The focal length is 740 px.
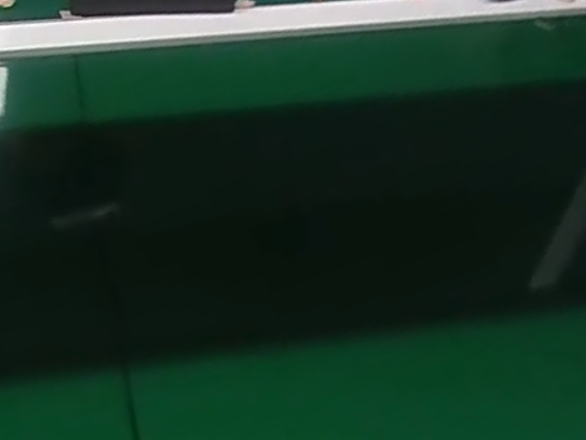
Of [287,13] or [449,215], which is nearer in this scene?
[287,13]

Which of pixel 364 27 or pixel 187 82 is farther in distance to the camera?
pixel 187 82

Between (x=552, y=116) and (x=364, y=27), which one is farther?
(x=552, y=116)

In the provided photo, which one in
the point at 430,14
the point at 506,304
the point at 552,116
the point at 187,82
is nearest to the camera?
the point at 430,14

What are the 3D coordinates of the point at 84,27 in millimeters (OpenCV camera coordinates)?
(-170, -157, 587)

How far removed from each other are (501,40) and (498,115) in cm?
19.4

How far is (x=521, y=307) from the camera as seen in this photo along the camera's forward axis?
1.059m

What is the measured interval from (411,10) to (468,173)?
0.360 meters

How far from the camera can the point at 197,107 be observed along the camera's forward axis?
0.760 metres

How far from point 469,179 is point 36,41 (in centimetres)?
60.5

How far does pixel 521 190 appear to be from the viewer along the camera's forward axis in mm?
987

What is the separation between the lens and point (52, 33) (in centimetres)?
58.1

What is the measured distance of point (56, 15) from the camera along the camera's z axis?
594 millimetres

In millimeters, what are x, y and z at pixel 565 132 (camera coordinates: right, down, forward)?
(314, -102, 938)

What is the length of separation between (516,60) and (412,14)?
0.497 feet

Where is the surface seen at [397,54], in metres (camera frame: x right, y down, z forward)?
(0.101, -0.167, 0.778)

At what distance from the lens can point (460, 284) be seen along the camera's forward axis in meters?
1.049

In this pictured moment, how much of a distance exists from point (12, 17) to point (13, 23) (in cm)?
1.5

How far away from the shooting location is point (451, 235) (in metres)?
1.029

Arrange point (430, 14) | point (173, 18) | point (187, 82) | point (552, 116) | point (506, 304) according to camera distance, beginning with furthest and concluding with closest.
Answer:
1. point (506, 304)
2. point (552, 116)
3. point (187, 82)
4. point (430, 14)
5. point (173, 18)

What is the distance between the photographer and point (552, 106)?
92.6 cm

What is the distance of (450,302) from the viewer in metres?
1.057

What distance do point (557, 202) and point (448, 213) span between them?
129mm
